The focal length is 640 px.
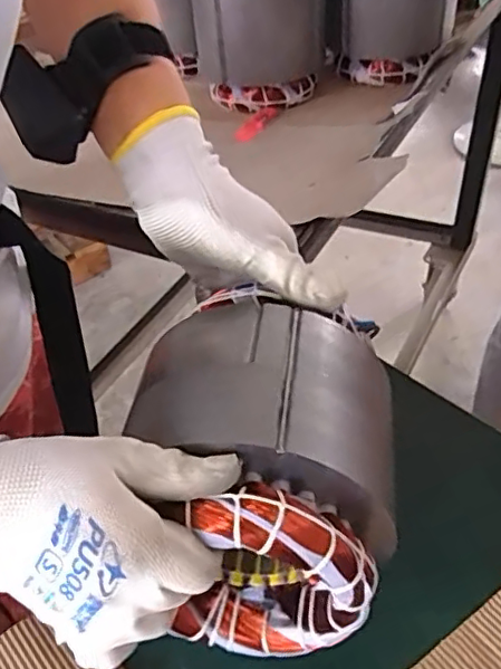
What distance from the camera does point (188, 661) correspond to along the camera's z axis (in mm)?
369

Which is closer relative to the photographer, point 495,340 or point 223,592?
point 223,592

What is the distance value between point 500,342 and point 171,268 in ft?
3.550

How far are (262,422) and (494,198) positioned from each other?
5.807 ft

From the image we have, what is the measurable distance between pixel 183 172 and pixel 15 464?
0.601ft

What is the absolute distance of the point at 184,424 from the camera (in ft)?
1.196

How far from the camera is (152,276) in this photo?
1.931m

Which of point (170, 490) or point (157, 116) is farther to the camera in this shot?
point (157, 116)

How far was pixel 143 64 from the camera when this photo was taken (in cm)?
37.0

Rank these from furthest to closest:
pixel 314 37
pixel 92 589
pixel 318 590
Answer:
pixel 314 37, pixel 318 590, pixel 92 589

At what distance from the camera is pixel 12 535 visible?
10.01 inches

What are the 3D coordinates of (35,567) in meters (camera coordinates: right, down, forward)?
(-0.090, 0.097, 0.257)

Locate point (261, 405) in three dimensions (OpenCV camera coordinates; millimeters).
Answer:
(6, 38, 341)

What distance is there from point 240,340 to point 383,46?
0.623 meters

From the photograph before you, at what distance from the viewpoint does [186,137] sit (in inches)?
14.50

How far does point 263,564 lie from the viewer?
36.8cm

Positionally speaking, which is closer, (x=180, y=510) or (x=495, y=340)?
(x=180, y=510)

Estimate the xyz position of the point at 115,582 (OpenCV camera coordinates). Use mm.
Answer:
(-56, 102, 255)

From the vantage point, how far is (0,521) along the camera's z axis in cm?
25.4

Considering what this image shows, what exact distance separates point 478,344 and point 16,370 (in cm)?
160.9

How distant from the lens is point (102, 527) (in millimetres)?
252

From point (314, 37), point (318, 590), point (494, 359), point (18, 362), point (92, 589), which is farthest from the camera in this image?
point (494, 359)

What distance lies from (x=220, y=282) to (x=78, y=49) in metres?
0.156
